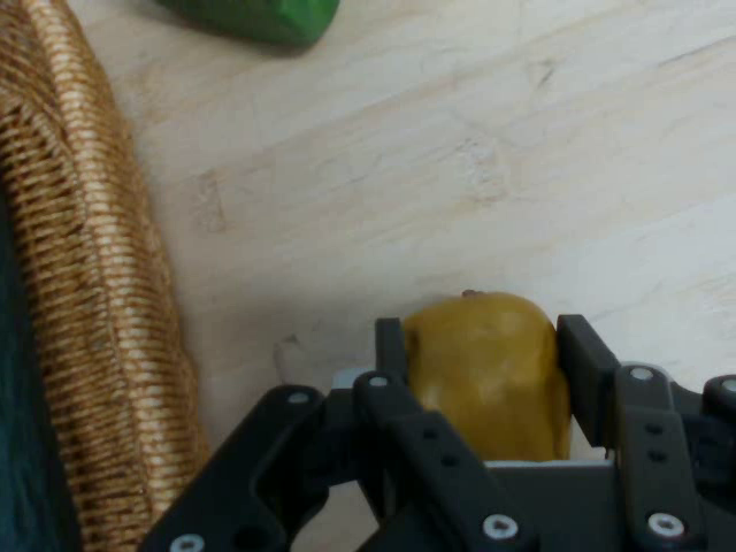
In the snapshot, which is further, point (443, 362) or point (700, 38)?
point (700, 38)

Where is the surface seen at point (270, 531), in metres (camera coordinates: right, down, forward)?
(-0.014, 0.037, 0.101)

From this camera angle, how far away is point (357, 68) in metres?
0.258

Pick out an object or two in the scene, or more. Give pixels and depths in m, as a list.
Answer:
- fruit (489, 369): 0.180 m
- pepper (259, 17): 0.235 m

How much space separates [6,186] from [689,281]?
0.247m

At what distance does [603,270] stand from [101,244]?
0.157 meters

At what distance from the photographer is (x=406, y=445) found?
0.113m

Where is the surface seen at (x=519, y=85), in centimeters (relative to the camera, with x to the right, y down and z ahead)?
(5.3, -6.7, 24.7)

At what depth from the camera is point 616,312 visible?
232mm

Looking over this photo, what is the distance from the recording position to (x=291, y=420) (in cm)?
13.3

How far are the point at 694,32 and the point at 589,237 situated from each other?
0.078m

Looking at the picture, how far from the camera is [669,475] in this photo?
0.104 meters

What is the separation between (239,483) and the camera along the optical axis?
0.112 metres

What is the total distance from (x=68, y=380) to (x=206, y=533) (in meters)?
0.178

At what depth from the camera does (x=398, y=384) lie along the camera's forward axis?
14.5 centimetres

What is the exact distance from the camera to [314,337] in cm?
24.9

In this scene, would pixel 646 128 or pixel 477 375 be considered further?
pixel 646 128

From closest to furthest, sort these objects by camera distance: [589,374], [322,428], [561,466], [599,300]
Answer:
1. [561,466]
2. [322,428]
3. [589,374]
4. [599,300]
